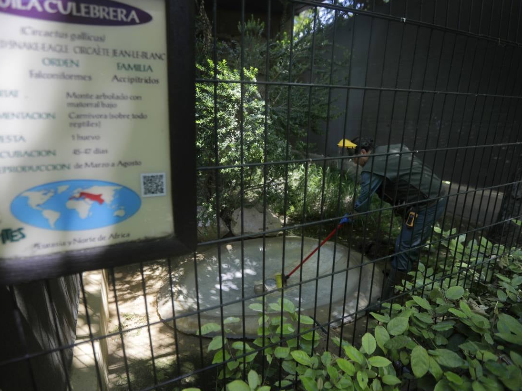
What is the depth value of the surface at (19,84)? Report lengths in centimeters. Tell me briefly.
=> About 102.4 cm.
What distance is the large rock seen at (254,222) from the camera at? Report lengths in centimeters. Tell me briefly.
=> 398.8 cm.
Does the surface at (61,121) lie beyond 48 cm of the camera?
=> Yep
